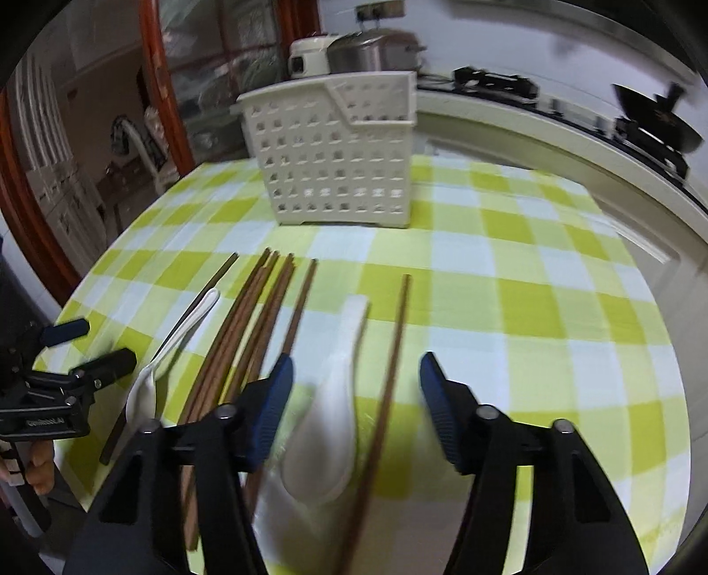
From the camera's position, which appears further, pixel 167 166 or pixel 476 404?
pixel 167 166

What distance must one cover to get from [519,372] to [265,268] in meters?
0.22

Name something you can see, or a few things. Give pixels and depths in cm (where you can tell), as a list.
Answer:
- green-checked table [531,291]: 19.8 cm
- black wok [654,119]
- white perforated utensil basket [336,155]: 21.8 cm

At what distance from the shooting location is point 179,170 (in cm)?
93.5

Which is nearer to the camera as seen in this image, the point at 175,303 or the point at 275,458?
the point at 275,458

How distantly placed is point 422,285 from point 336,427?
128 mm

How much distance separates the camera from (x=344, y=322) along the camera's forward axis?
0.614ft

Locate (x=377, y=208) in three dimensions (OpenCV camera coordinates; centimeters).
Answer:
(2.1, -8.1, 25.5)

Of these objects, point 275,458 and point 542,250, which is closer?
point 275,458

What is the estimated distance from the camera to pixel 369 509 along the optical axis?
4.36 inches

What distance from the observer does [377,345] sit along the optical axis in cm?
18.1

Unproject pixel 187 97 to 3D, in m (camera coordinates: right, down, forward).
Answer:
(-1.633, -1.889, 1.758)

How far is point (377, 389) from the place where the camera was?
6.26 inches

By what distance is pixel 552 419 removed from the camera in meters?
0.13

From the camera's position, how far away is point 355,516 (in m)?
0.11

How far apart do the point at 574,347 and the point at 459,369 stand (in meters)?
0.10

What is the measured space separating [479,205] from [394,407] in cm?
25.5

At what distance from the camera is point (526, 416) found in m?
0.13
